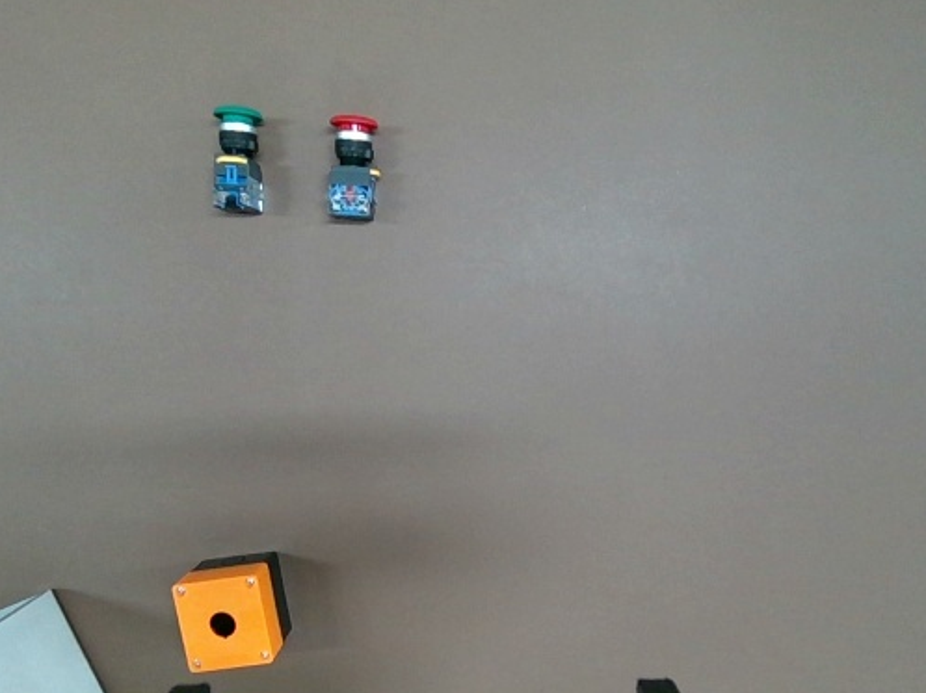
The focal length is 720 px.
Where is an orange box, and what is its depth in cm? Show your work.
Location: (231, 602)
Endpoints: (179, 622), (285, 604)
Size in pixels = √((285 - 179)² + (622 - 604)²) = 108 px
Real size ≈ 8.7 cm
Distance from the camera = focal length · real size / size in pixels = 720 · 8.7 / 108 = 58.0 cm
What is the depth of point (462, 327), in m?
0.615
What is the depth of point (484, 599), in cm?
65.2
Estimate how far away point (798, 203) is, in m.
0.596
